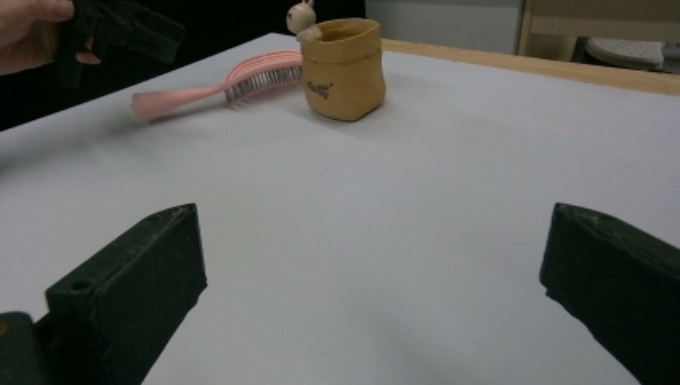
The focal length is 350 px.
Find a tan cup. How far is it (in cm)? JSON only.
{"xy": [344, 81], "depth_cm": 31.3}
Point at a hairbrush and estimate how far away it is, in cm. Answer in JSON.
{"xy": [268, 71], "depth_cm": 42.3}
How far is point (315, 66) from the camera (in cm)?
31.8
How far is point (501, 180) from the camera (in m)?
0.24
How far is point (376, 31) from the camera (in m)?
0.31
